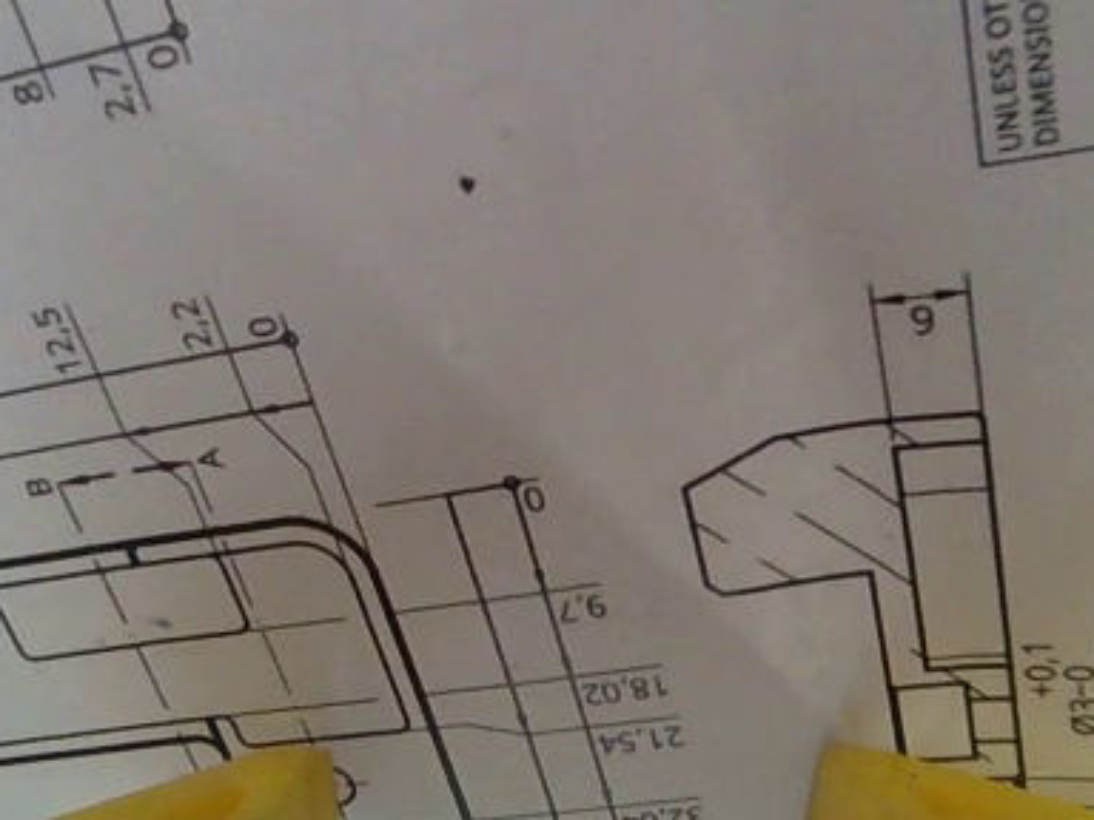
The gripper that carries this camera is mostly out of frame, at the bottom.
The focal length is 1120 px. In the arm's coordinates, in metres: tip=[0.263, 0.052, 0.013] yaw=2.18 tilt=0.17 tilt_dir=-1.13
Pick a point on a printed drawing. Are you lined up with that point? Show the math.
Printed drawing: pixel (591, 132)
Spot straight below the gripper: (578, 790)
Error right in the image ~ 0.001 m
Error up in the image ~ 0.055 m
Image right, in the arm's axes = (cos(yaw), sin(yaw)) = (cos(2.18), sin(2.18)) = (-0.572, 0.820)
Image up, in the arm's axes = (-sin(yaw), cos(yaw)) = (-0.820, -0.572)
Move = error right * image right + error up * image up = 0.001 * (-0.572, 0.820) + 0.055 * (-0.820, -0.572) = (-0.046, -0.031) m
Goal = tip + move = (0.263, 0.052) + (-0.046, -0.031) = (0.217, 0.021) m
Distance to move = sqrt((-0.046)**2 + (-0.031)**2) = 0.055 m
Lined up (within 0.02 m)? 0.055 >= 0.02, so no
